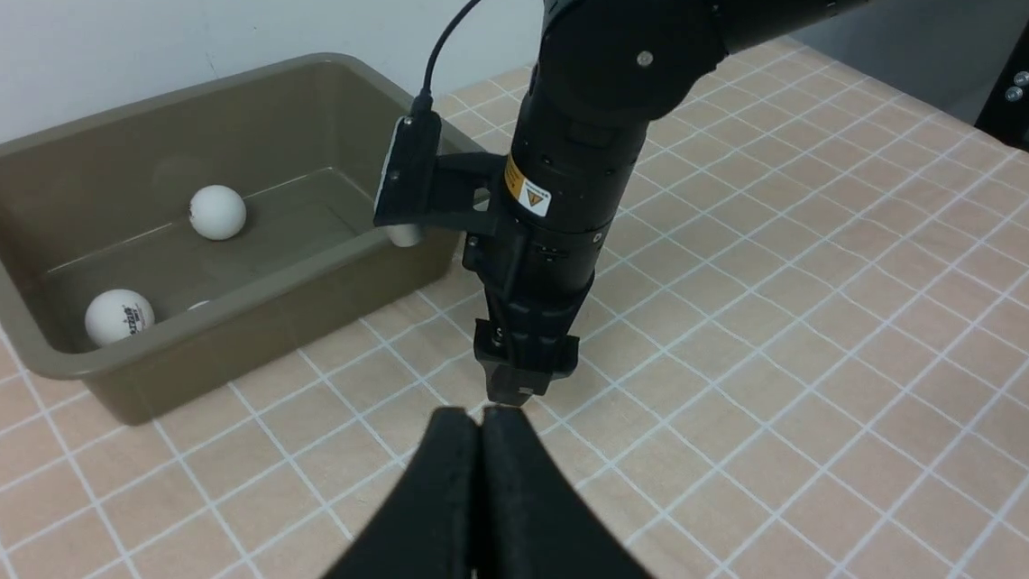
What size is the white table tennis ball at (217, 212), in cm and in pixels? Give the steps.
Physical size ≈ 4.0 cm
Endpoints: (189, 212), (245, 212)
Size in pixels = 245 - 189 = 56 px
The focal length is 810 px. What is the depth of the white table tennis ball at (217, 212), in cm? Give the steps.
Depth = focal length · physical size / size in pixels = 810 · 4.0 / 56 = 57.9 cm
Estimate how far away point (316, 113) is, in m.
0.659
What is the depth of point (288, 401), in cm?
50.7
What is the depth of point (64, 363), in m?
0.400
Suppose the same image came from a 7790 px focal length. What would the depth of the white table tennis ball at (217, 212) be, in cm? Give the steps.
Depth = focal length · physical size / size in pixels = 7790 · 4.0 / 56 = 556.4 cm
